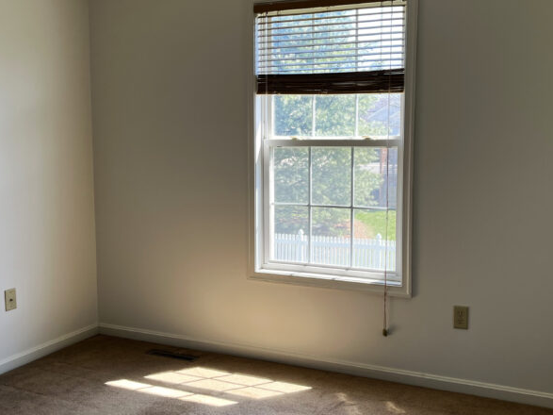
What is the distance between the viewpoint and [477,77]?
2.62 metres

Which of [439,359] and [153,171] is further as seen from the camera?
[153,171]

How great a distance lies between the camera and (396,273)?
2.94m

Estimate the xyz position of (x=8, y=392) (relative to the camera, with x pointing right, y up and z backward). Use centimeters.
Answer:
(-131, -91, -281)

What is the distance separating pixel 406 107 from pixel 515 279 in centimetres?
97

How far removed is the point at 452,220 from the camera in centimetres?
273

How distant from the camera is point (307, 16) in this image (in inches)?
116

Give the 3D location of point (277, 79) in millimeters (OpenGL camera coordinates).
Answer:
(6, 683, -3030)

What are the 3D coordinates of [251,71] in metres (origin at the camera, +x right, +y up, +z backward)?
(-0.14, 0.74, -3.08)

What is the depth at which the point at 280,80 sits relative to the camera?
9.93 ft

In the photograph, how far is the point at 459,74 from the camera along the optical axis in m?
2.65

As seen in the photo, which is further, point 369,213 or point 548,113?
point 369,213

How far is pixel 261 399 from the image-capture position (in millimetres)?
2720

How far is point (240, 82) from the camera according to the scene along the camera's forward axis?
3.13 metres

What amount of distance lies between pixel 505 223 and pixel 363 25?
1.19m

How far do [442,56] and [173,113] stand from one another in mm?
1540

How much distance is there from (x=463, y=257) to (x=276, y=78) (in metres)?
1.33

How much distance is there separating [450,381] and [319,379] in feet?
2.16

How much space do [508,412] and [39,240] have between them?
262 cm

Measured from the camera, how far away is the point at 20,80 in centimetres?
308
